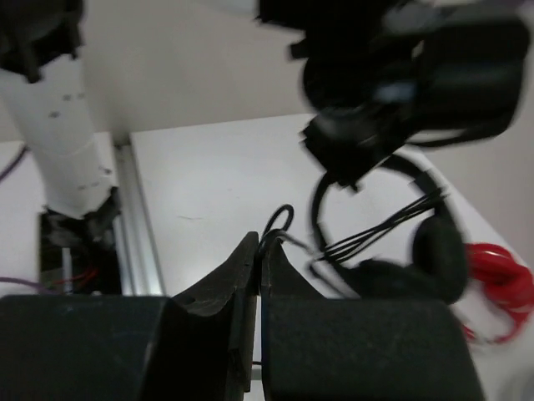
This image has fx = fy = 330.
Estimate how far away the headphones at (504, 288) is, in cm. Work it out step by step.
Actual span ≈ 15.0 cm
Endpoints: (496, 244), (513, 337)
Span in the image = √((513 − 496)² + (337 − 244)²) = 95 px
Depth = focal length × actual span ÷ span in the image = 330 × 15.0 ÷ 95 = 52.1 cm
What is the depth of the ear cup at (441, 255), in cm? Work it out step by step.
Actual span ≈ 7.1 cm
Endpoints: (419, 226), (465, 286)
Span in the image = √((465 − 419)² + (286 − 226)²) = 76 px
Depth = focal length × actual span ÷ span in the image = 330 × 7.1 ÷ 76 = 30.8 cm
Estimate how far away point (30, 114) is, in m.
0.290
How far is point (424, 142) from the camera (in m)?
0.213
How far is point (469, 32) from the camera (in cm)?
16.4
